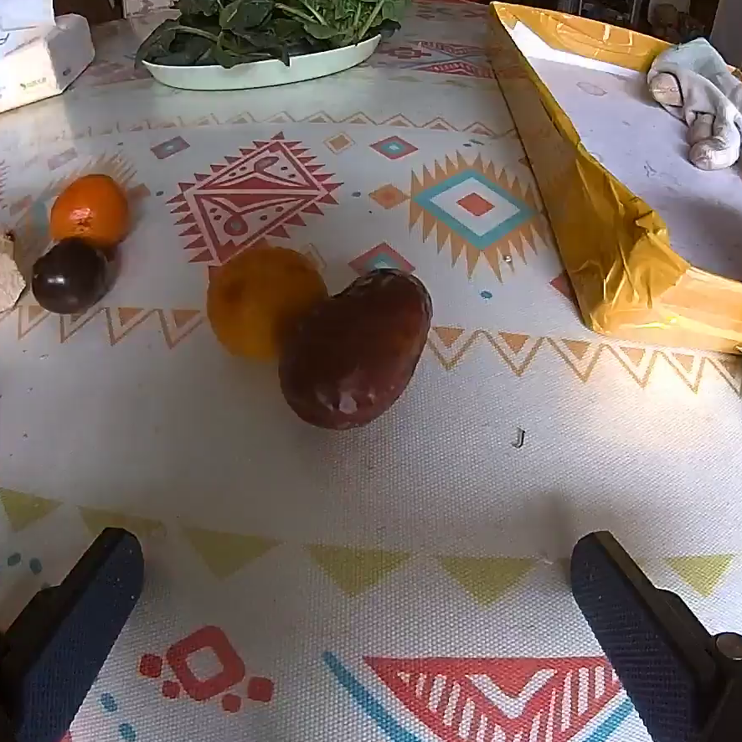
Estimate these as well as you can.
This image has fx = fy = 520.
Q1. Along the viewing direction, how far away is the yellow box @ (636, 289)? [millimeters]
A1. 128 millimeters.

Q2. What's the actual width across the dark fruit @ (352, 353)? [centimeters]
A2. It measures about 2.9 centimeters.

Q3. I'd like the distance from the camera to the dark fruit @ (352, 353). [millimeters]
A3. 115 millimeters from the camera.

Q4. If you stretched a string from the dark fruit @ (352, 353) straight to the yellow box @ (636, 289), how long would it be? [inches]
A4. About 3.3 inches, straight-line.

